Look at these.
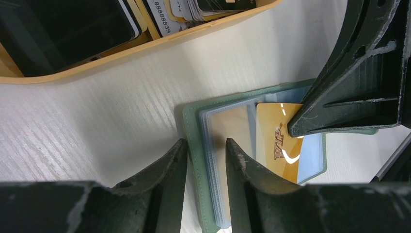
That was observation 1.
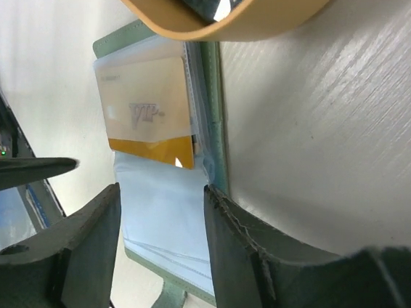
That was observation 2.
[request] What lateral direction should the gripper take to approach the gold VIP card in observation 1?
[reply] Right.
